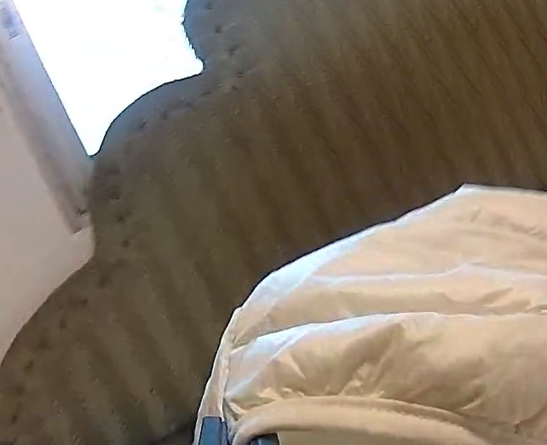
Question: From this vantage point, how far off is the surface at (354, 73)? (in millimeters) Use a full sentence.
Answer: From the lens, the surface at (354, 73) is about 1220 mm away.

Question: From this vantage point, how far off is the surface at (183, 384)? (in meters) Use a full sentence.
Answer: The distance from the camera to the surface at (183, 384) is 1.045 m.

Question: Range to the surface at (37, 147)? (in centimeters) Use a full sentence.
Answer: The surface at (37, 147) sits 106.8 cm from the camera.

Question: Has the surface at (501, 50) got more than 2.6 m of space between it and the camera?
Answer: no

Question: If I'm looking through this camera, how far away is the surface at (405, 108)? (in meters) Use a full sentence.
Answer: From the viewpoint of this photo, the surface at (405, 108) is 1.251 m away.

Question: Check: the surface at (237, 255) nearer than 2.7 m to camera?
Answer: yes

